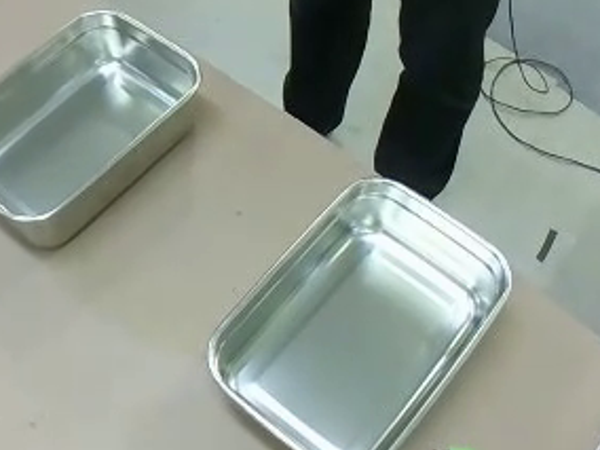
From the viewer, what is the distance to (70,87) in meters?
0.60

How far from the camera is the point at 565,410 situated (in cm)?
49.7

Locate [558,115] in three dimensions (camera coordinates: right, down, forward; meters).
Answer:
(0.647, -0.274, 1.815)

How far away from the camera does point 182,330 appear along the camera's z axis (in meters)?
0.51

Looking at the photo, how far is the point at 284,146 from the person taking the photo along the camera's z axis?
1.935 feet

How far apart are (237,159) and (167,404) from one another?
0.653 ft

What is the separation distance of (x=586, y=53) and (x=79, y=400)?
1829 millimetres

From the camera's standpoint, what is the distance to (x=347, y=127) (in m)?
1.76

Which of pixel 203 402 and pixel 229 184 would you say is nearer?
pixel 203 402

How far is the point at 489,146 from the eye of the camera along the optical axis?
1.75 m

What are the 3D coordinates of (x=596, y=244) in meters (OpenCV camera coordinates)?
(0.672, 0.035, 1.636)

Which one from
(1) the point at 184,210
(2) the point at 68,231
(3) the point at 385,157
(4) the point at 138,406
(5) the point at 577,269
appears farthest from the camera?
(5) the point at 577,269

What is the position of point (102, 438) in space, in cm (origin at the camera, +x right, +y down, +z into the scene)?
(-12.5, 13.7, 46.5)

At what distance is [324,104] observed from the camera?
5.079 ft

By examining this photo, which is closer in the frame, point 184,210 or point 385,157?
point 184,210

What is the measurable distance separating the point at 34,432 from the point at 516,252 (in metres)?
1.32

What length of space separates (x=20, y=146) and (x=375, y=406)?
33.8 cm

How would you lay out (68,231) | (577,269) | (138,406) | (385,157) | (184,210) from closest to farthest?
1. (138,406)
2. (68,231)
3. (184,210)
4. (385,157)
5. (577,269)

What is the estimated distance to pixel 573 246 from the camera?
5.354ft

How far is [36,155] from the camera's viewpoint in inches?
22.59

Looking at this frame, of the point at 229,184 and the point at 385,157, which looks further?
the point at 385,157

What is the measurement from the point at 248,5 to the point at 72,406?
1.65 metres

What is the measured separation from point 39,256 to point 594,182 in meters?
1.50
